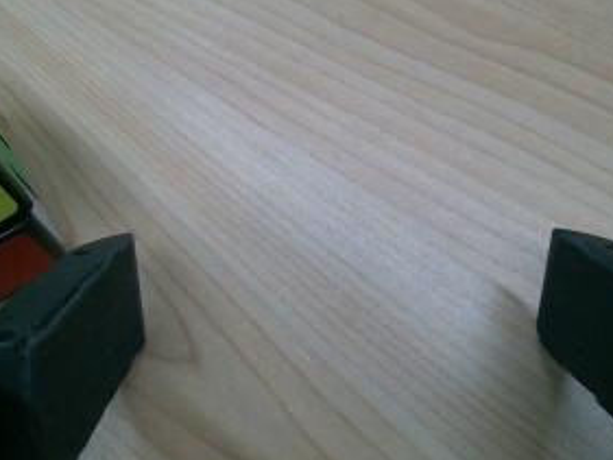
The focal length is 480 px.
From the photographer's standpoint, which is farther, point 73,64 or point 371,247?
point 73,64

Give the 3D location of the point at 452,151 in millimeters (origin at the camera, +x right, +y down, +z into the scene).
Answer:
(37, -20, 122)

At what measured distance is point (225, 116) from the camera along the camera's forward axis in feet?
0.415

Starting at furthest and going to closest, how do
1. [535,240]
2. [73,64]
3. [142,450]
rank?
[73,64] > [535,240] > [142,450]

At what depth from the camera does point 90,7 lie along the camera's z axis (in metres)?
0.147

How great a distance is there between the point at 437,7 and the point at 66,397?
0.145m

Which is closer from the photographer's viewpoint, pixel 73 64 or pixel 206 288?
pixel 206 288

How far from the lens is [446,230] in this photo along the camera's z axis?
112 mm

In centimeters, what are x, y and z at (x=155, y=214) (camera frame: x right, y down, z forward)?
(-3.6, -0.4, 11.3)

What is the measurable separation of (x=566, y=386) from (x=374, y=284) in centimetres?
4.3

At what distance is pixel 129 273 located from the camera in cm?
8.2

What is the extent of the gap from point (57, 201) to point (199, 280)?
42mm

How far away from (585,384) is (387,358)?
35 millimetres

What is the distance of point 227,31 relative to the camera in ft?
0.465

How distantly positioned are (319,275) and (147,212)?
0.044 m

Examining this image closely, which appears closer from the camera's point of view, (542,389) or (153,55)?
(542,389)

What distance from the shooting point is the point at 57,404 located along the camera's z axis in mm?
60

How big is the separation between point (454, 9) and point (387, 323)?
104mm

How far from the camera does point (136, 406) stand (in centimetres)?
9.3

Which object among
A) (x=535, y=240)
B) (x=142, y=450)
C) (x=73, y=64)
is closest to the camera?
(x=142, y=450)

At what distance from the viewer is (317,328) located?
0.331 ft

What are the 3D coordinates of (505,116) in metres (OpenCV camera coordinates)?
(0.053, -0.031, 0.127)

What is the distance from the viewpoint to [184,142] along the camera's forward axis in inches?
4.82
